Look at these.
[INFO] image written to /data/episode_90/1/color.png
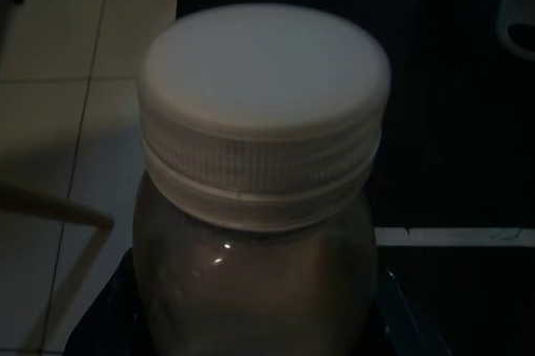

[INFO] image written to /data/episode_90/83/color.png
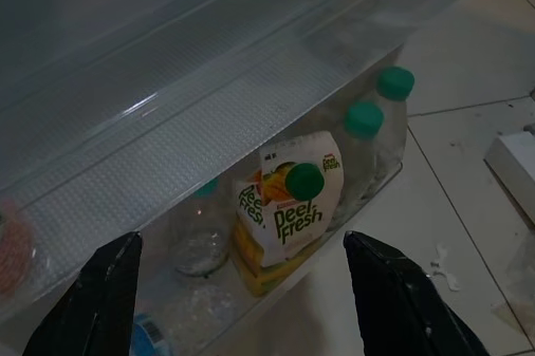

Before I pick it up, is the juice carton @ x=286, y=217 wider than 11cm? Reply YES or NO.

NO

